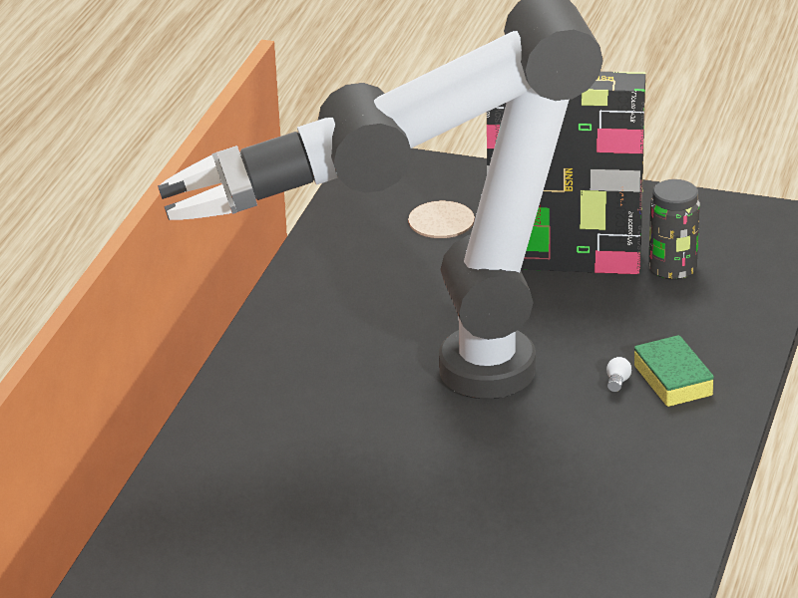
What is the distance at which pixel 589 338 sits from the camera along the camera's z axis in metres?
3.170

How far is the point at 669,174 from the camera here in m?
4.672

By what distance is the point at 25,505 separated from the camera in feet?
9.715

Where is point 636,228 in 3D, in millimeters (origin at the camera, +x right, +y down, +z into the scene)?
(308, -91, 3248)

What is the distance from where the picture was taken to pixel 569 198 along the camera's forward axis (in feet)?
10.614

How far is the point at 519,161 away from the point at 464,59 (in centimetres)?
14.1

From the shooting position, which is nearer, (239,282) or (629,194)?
(629,194)

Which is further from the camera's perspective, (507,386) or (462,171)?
(462,171)

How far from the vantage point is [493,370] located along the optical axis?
10.035 feet

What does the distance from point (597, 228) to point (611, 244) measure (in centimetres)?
3.1

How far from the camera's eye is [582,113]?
3162 mm

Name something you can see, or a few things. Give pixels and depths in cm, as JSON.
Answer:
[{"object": "coaster", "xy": [441, 219], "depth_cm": 340.7}, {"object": "sponge", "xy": [673, 371], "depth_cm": 305.4}]

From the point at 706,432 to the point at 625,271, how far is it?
354 mm

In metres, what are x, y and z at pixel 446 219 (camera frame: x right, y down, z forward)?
(0.064, -0.108, 3.407)

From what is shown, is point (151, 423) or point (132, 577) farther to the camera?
point (151, 423)

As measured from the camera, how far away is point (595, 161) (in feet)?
10.498

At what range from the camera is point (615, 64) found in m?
5.033

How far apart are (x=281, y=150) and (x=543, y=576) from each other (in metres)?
0.566
